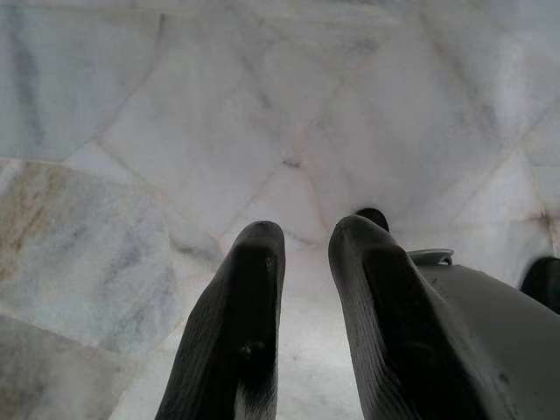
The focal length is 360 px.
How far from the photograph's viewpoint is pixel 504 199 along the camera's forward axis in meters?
0.63

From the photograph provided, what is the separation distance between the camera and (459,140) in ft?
2.07

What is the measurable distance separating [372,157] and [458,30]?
0.898 feet

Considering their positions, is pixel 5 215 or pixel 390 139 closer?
pixel 390 139

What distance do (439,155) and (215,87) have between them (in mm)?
434

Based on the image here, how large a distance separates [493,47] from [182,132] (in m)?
0.59

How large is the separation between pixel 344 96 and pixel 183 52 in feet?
1.05

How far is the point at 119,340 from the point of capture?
695mm

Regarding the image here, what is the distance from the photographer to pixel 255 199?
0.67 m

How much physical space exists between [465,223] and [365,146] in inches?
8.96

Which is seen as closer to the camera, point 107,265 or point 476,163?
point 476,163

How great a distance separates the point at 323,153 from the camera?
654 mm

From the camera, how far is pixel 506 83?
625 millimetres

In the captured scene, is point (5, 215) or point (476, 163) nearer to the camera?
point (476, 163)

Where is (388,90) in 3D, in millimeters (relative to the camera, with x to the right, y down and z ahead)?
(191, -213, 638)

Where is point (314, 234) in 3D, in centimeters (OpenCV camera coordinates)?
(5.9, 4.9, 65.7)

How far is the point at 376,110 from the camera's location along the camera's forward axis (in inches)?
25.24

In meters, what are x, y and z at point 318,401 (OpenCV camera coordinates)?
(0.066, 0.361, 0.654)

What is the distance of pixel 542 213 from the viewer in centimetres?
62.3

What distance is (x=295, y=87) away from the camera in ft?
2.15

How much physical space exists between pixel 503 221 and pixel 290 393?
0.50 m
